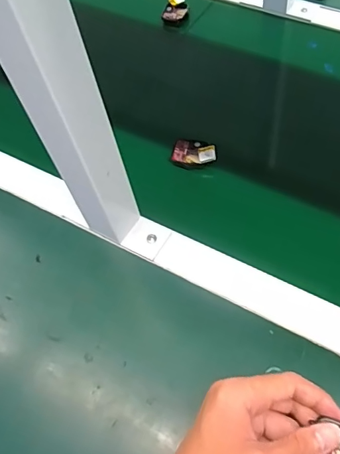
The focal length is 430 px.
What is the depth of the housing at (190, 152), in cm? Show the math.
Edges: (171, 151), (216, 158)
True size ≈ 5.4 cm
Apparent size = √((216 - 171)² + (158 - 151)²) = 46 px
Distance from the camera = focal length × true size / apparent size = 430 × 5.4 / 46 = 50.5 cm
